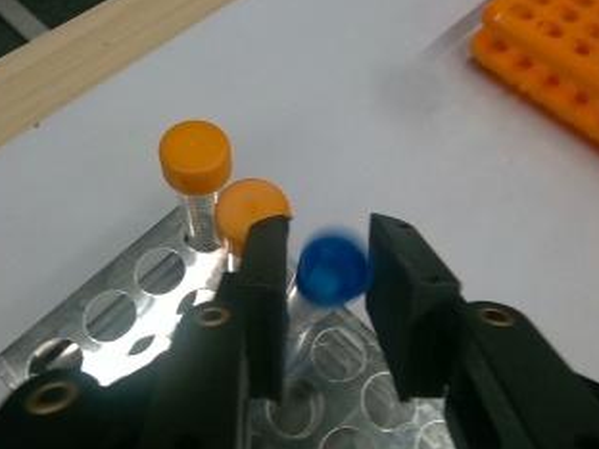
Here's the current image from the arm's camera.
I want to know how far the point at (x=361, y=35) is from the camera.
About 12.8 inches.
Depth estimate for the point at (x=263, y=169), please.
About 10.5 inches.
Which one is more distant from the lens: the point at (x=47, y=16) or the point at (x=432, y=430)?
The point at (x=47, y=16).
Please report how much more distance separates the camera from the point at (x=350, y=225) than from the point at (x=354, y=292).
About 6.5 inches.
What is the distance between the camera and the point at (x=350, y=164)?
About 10.8 inches.
